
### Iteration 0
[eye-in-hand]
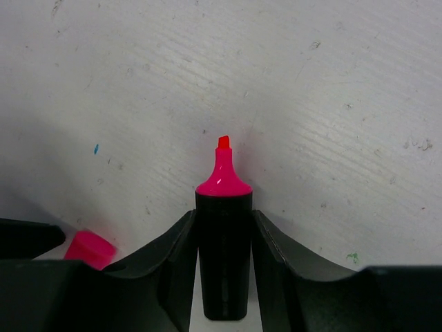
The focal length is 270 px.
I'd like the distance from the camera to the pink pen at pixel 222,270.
130 mm
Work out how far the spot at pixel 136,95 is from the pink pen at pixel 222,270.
104 mm
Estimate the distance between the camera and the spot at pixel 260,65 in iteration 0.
140 mm

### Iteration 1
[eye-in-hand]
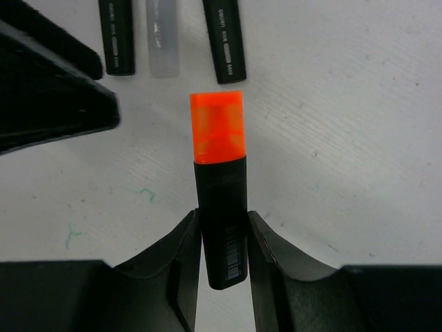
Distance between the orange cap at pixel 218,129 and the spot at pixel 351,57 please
151 mm
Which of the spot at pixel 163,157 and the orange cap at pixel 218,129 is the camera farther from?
the spot at pixel 163,157
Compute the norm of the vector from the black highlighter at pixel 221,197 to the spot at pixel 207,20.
151 mm

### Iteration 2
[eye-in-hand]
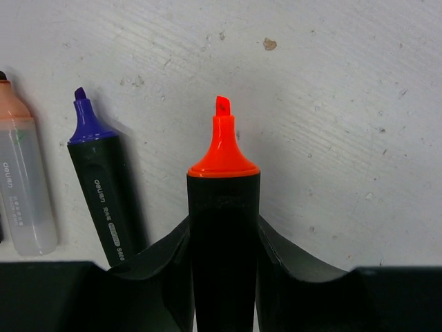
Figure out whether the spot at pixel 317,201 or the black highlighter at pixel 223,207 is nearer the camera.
the black highlighter at pixel 223,207

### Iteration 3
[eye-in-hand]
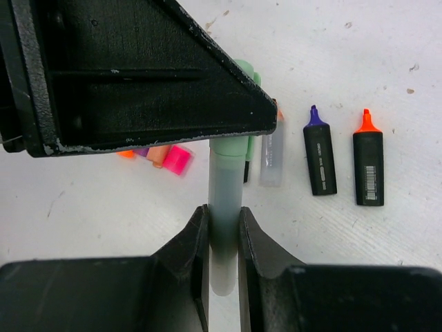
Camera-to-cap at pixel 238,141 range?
127 mm
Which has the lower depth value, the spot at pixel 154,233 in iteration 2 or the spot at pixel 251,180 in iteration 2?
the spot at pixel 251,180 in iteration 2
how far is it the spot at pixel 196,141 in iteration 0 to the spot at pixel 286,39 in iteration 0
70 mm

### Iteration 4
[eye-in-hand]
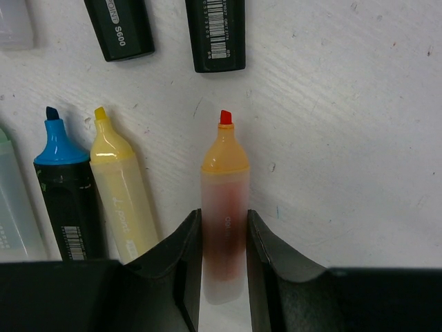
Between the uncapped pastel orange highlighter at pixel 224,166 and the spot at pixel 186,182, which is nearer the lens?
the uncapped pastel orange highlighter at pixel 224,166

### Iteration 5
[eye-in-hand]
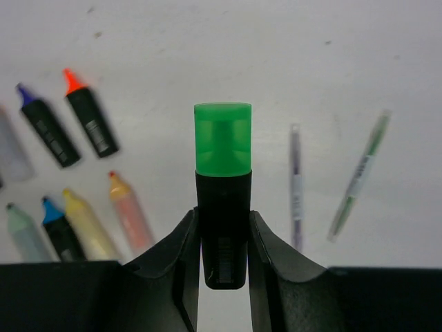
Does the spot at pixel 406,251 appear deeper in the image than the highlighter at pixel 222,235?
yes
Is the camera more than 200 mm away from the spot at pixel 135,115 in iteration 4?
no
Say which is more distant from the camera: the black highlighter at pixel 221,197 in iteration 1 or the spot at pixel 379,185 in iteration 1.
the spot at pixel 379,185 in iteration 1
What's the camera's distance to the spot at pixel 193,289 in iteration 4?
92 mm
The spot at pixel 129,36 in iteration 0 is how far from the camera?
147 mm
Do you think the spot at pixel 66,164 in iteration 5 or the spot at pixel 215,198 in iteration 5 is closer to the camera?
the spot at pixel 215,198 in iteration 5
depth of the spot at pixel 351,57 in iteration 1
210 mm
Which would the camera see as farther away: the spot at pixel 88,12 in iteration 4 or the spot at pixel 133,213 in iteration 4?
the spot at pixel 133,213 in iteration 4
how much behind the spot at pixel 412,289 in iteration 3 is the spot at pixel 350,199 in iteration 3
240 mm
